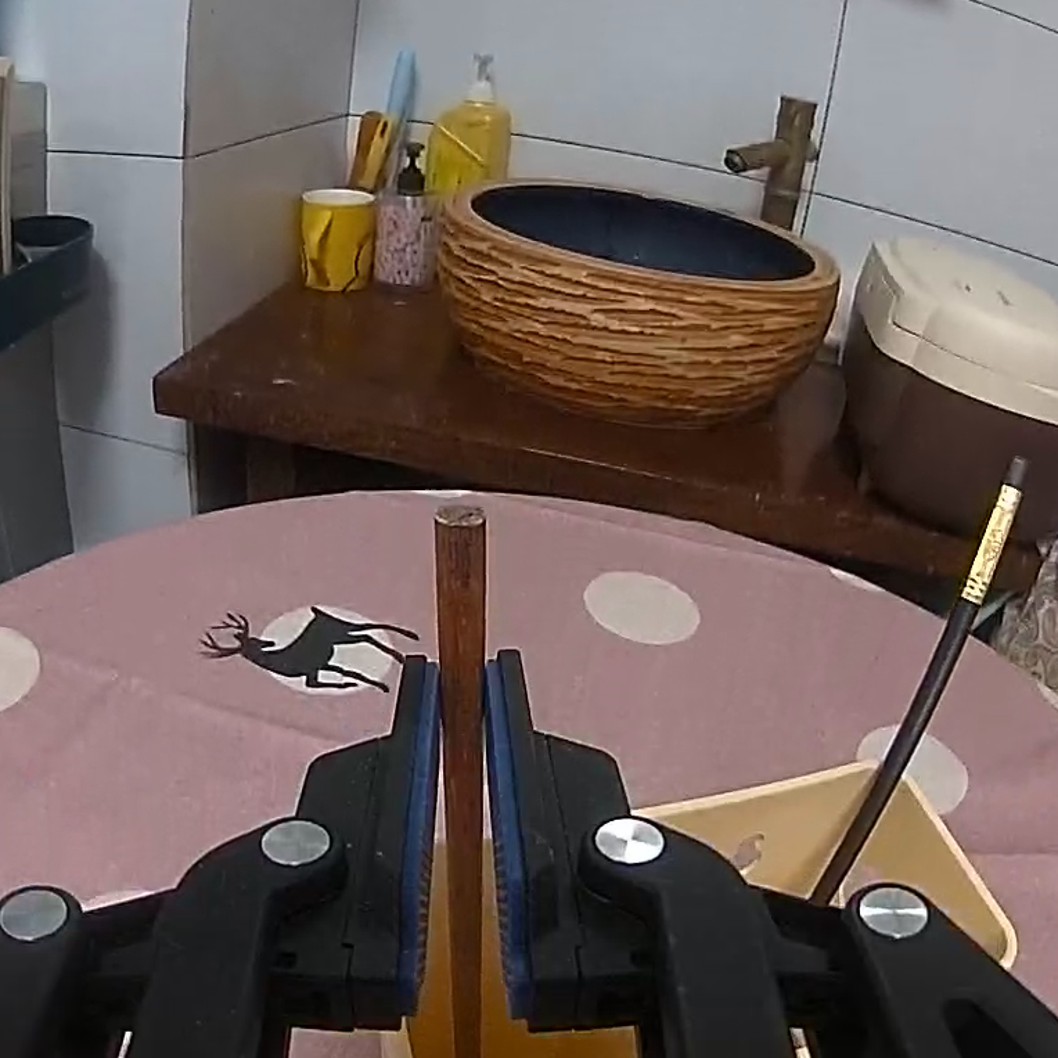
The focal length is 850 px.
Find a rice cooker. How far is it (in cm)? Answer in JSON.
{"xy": [975, 380], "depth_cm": 53.0}
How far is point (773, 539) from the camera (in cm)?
63.5
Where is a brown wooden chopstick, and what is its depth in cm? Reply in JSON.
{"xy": [459, 643], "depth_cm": 12.0}
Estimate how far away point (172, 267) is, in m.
0.733
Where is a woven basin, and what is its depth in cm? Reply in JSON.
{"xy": [636, 297], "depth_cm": 61.9}
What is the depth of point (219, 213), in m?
0.770
